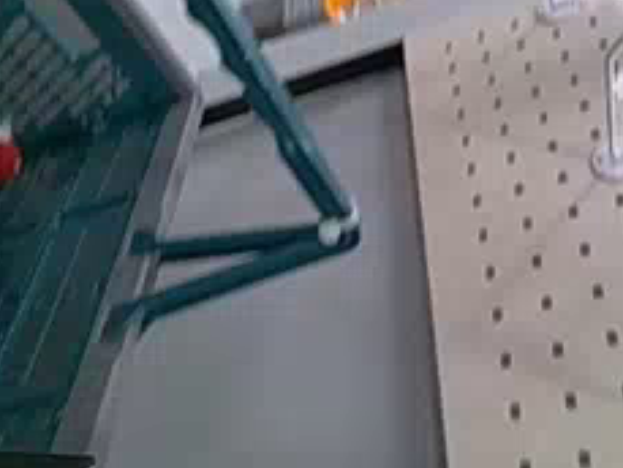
From the lens, the spot at [99, 393] is about 10.2 inches away.
The spot at [436, 93] is at a depth of 18.2 inches.
The distance between the camera and the spot at [556, 107] comes out to 15.7 inches.
The camera depth at the spot at [491, 406] is 12.0 inches.
The depth of the crate located at [167, 145] is 14.2 inches.
The camera sees the spot at [520, 213] at a depth of 14.3 inches.
The distance between the camera and the spot at [66, 428] comes out to 10.0 inches.
From the look of it, the spot at [423, 325] is 15.1 inches from the camera.
